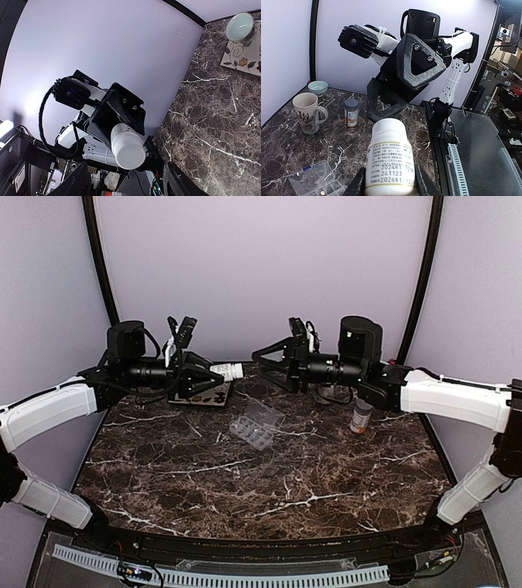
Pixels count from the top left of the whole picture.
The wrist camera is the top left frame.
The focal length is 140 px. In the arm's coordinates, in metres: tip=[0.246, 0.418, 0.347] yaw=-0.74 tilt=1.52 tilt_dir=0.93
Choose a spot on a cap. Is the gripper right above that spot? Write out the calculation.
Cap: at (129, 153)
Spot straight below the gripper: (260, 179)
Gap right in the image ≈ -0.009 m
Gap up in the image ≈ 0.023 m
Image right, in the arm's axes = (cos(yaw), sin(yaw)) = (cos(-0.74), sin(-0.74)) = (0.738, -0.674)
Image up, in the arm's axes = (-sin(yaw), cos(yaw)) = (0.674, 0.738)
Move = gap right × image right + gap up × image up = -0.009 × (0.738, -0.674) + 0.023 × (0.674, 0.738) = (0.009, 0.023) m
Goal = tip + move = (0.246, 0.418) + (0.009, 0.023) = (0.255, 0.441) m
Length of the move = √(0.009² + 0.023²) = 0.025 m
Lined up (within 0.02 m)? 0.025 ≥ 0.02, so no
